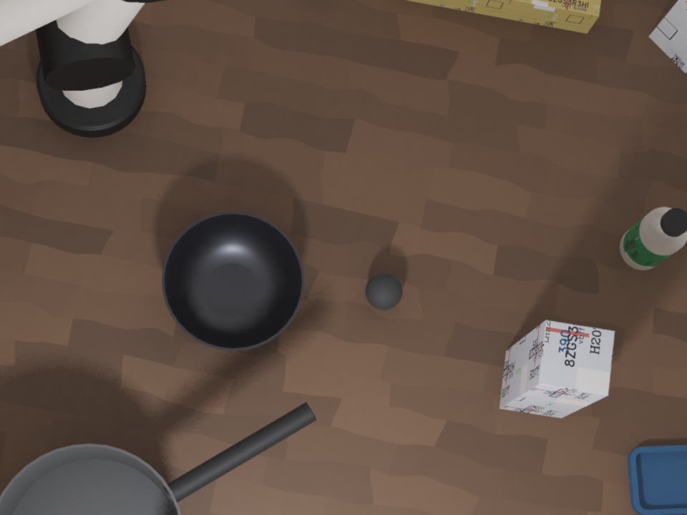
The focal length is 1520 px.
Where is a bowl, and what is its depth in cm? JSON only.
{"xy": [232, 281], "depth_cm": 174.7}
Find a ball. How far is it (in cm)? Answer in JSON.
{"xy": [383, 291], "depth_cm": 172.3}
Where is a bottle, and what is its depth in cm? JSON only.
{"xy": [654, 238], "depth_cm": 170.4}
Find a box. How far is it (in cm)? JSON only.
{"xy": [557, 369], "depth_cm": 155.8}
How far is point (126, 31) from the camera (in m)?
1.592
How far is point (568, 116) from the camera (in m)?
1.837
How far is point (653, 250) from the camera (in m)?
1.719
